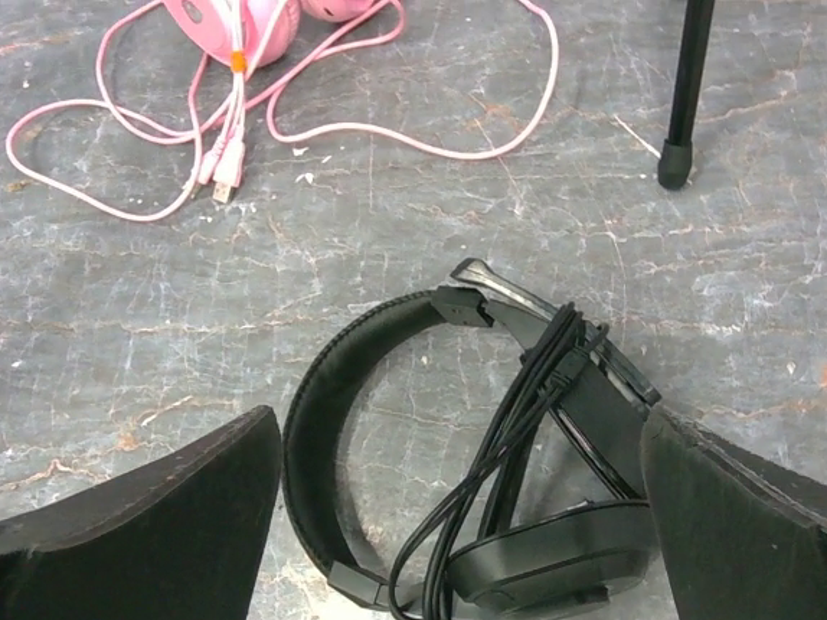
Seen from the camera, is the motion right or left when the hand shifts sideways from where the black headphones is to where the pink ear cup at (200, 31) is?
Left.

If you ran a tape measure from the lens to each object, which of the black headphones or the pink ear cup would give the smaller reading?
The black headphones.

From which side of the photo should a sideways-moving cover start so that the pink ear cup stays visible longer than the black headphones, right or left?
Right.

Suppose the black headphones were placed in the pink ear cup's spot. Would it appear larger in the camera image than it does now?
No.

